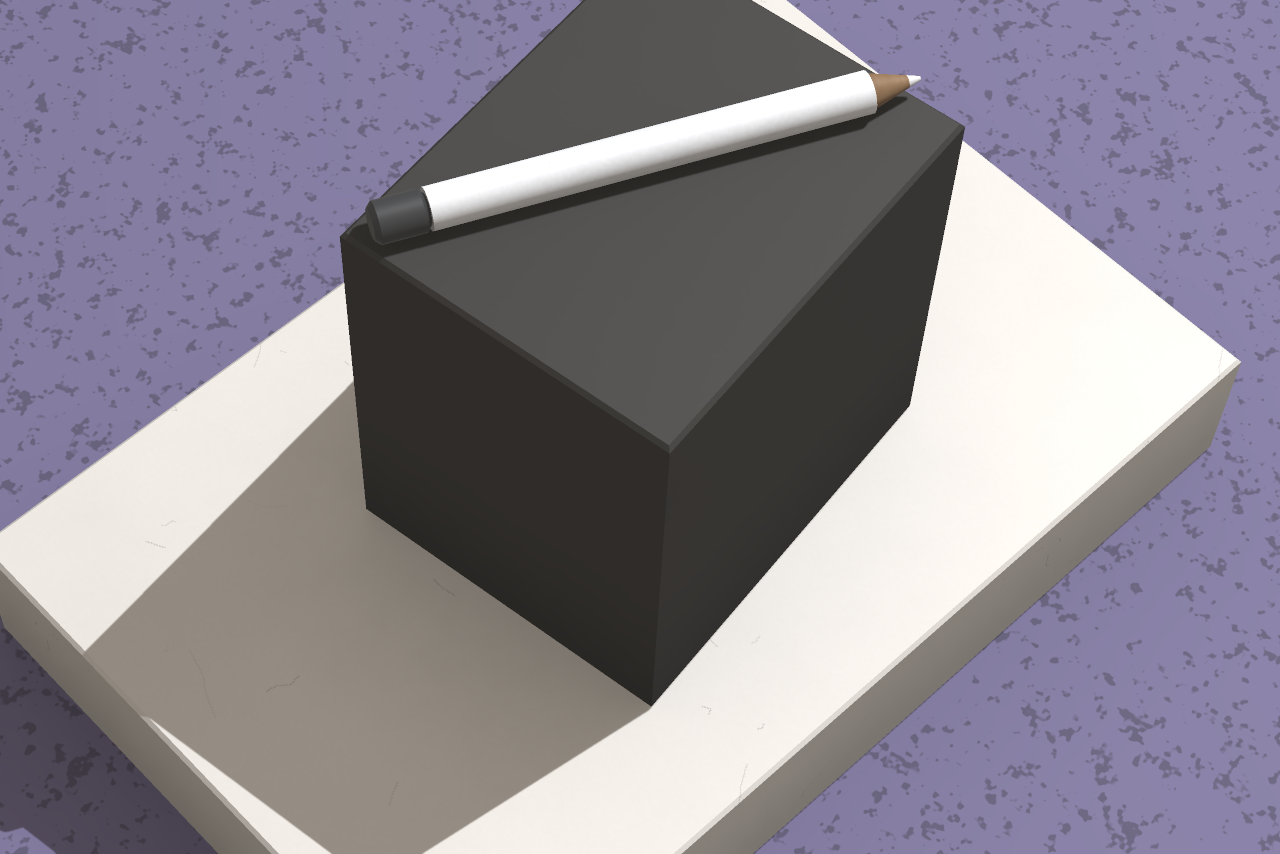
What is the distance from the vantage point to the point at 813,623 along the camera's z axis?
554 mm

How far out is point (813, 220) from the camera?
492 millimetres

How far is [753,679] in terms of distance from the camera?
21.55 inches

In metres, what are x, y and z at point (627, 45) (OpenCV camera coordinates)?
(-0.002, -0.067, 0.512)

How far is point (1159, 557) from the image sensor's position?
23.77 inches

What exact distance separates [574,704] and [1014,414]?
110 mm

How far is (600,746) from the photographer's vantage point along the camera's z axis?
0.54 meters

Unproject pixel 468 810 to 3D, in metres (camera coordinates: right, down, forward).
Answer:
(-0.031, 0.070, 0.531)

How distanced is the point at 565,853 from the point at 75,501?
0.397 feet

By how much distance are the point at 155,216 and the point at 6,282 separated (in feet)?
0.12

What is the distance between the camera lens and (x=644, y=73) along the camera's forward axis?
20.03 inches

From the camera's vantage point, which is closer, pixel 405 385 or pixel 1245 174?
pixel 405 385

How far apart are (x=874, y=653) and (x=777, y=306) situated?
0.314ft

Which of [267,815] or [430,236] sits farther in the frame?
[267,815]

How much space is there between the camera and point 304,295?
63.3 centimetres

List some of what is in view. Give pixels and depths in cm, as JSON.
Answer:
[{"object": "box", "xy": [646, 332], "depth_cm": 47.9}]

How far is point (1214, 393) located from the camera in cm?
59.2

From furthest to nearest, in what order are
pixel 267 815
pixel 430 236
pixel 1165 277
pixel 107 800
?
pixel 1165 277 > pixel 107 800 > pixel 267 815 > pixel 430 236
